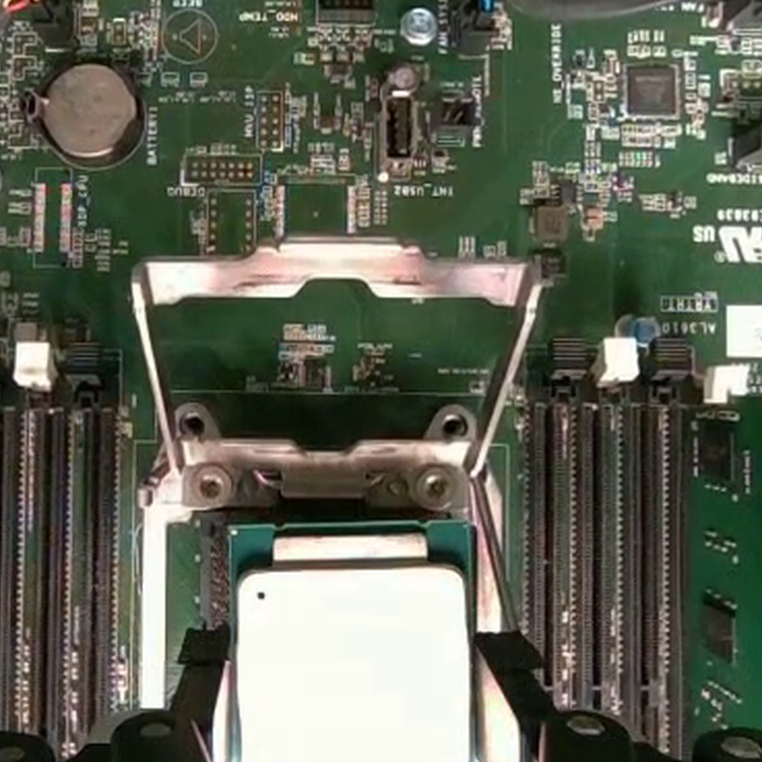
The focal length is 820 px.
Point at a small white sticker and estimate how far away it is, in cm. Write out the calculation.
Pixel: (756, 329)
Endpoints: (755, 306), (755, 358)
Span in pixels = 358 - 306 = 52 px
Physical span ≈ 1.1 cm
Distance = focal length × physical span / span in pixels = 820 × 1.1 / 52 = 17.3 cm
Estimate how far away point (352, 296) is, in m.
0.177
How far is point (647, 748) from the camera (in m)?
0.108
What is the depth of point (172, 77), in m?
0.179
